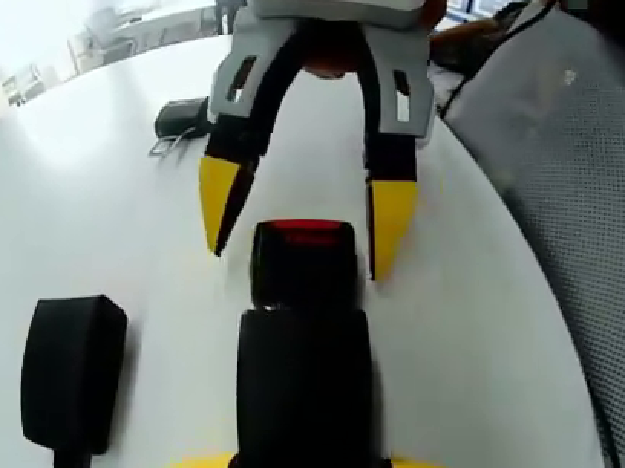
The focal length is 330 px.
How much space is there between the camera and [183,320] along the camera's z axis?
0.149 metres

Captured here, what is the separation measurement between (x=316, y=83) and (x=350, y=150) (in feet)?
0.466

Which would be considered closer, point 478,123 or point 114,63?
point 478,123

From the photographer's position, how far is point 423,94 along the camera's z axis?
14.0cm

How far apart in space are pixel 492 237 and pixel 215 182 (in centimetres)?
17.3

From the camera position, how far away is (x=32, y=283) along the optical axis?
161mm

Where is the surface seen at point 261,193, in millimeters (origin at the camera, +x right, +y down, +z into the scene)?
(-33, -27, 210)

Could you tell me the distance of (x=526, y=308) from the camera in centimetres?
16.0

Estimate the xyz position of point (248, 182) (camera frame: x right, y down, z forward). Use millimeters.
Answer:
(-31, -26, 160)

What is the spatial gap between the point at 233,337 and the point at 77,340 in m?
0.075

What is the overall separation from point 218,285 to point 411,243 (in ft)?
0.367

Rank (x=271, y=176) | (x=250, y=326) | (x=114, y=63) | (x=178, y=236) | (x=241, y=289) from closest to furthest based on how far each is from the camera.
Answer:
(x=250, y=326), (x=241, y=289), (x=178, y=236), (x=271, y=176), (x=114, y=63)

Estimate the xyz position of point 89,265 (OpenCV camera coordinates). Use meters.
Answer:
(-0.141, 0.013, 0.171)

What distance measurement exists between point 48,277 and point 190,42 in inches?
21.37

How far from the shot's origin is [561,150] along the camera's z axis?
189 millimetres

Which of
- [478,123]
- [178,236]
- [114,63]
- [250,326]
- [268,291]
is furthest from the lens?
[114,63]

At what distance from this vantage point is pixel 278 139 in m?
0.253

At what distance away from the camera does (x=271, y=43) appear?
0.470 ft

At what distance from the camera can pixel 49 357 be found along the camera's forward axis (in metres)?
0.102

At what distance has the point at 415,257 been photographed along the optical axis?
0.589ft

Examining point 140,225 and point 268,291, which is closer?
point 268,291
